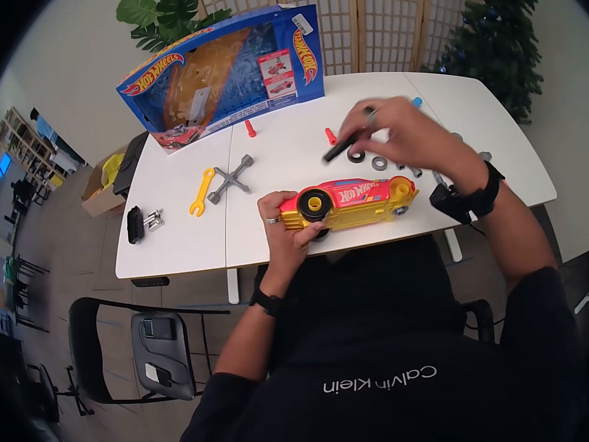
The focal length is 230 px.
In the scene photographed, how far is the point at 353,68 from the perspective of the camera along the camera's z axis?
1.119 m

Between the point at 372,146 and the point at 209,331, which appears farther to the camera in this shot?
the point at 209,331

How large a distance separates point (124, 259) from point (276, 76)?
645 mm

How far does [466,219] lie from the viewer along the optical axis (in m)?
0.256

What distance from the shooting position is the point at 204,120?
63.6 cm

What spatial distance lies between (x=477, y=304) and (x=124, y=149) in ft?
6.930

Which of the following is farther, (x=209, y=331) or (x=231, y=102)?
(x=209, y=331)

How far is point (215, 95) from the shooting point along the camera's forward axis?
1.850 feet

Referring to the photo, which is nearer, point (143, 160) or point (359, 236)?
point (359, 236)

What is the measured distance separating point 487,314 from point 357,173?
44.9 centimetres

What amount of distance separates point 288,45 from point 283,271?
515mm

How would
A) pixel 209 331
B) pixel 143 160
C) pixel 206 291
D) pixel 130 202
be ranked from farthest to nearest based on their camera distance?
pixel 206 291
pixel 209 331
pixel 143 160
pixel 130 202

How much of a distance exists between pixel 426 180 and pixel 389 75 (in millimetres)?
456

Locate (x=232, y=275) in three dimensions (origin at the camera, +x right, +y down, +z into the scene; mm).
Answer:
(-347, 300, 1193)

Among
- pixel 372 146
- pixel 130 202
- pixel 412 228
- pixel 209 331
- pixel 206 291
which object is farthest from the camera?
pixel 206 291

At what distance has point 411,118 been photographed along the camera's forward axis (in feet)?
0.623

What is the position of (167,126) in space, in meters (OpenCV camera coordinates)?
(-0.386, -0.282, 0.560)

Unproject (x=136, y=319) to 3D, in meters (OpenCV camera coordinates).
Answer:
(-0.711, 0.425, 0.750)

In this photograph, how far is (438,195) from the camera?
259mm

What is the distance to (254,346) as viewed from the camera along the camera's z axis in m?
0.336

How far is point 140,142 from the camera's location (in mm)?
1192

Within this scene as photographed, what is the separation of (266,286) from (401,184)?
283 mm

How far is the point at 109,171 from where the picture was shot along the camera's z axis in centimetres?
128.9
